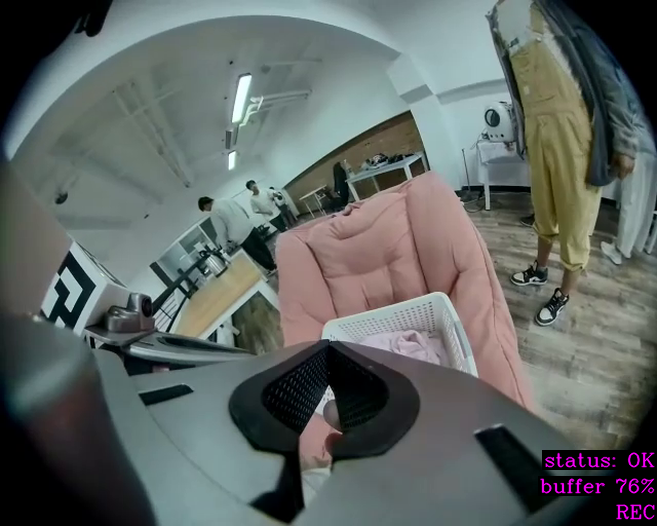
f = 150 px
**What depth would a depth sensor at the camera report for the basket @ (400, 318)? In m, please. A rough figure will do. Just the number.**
0.4

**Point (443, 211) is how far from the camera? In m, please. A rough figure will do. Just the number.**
0.3

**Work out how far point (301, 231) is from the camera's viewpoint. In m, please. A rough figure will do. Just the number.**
0.6

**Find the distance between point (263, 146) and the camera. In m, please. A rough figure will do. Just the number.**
3.9

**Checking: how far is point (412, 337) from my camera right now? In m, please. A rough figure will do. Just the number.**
0.4

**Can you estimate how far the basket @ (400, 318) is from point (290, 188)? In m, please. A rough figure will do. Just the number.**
5.5

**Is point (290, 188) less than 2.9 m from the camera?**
no

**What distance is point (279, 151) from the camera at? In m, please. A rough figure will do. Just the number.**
3.8

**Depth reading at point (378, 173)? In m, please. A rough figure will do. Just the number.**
2.0

